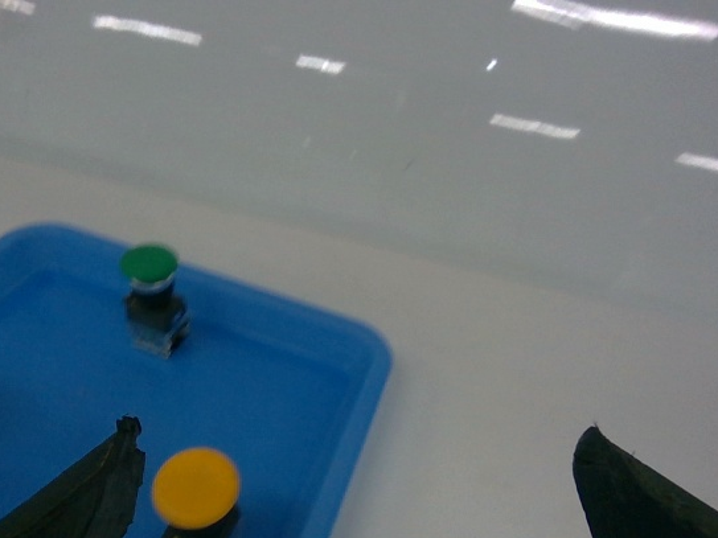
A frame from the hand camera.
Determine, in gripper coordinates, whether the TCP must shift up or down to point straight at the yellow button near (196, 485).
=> It's down in the gripper's frame.
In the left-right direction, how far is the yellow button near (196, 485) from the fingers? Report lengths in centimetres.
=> About 6.2 centimetres left, I think.
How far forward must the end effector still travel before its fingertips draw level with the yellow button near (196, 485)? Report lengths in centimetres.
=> Around 9.4 centimetres to go.
